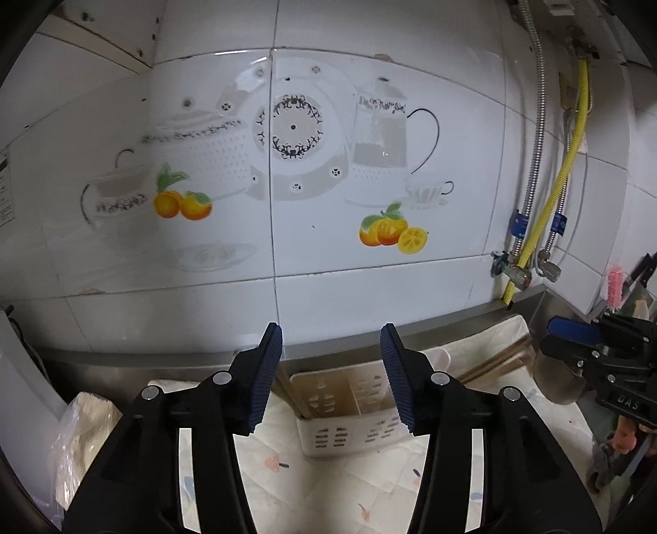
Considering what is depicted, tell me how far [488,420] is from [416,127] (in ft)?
0.931

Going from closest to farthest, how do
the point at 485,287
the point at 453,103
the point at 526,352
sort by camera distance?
the point at 526,352 → the point at 453,103 → the point at 485,287

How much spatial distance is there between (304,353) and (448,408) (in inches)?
11.10

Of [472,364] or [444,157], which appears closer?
[444,157]

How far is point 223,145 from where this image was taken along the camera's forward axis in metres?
0.206

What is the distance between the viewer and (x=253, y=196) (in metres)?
0.238

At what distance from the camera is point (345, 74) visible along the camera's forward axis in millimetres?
202

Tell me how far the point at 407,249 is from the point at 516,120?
29.2 cm

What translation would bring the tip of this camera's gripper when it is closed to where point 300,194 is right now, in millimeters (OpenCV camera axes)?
(-31, -107, 121)

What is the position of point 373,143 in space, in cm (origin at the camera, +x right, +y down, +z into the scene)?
(4.5, -13.0, 24.5)

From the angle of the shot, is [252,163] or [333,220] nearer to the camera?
[252,163]

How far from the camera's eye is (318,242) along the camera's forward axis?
0.282 m

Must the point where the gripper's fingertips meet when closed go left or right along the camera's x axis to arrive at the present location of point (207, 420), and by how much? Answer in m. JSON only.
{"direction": "left", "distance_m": 0.037}

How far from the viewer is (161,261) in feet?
0.778

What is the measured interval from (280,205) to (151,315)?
0.219m

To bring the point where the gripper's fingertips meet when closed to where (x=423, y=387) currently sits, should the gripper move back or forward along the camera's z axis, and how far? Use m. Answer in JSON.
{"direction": "back", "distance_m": 0.052}

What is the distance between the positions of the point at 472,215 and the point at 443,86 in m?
0.188

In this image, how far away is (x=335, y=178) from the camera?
0.830 ft

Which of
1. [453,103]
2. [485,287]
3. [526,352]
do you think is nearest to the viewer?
[526,352]

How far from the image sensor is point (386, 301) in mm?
352

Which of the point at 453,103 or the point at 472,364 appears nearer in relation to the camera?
the point at 453,103

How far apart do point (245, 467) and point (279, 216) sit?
1.086 feet

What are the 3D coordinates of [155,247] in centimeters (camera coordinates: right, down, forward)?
(-19.3, -1.9, 22.8)

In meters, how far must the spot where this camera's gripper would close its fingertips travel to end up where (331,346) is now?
0.225

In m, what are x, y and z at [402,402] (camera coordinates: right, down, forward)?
(0.027, 0.052, 0.084)

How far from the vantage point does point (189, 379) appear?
0.917ft

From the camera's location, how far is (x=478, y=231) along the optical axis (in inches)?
13.53
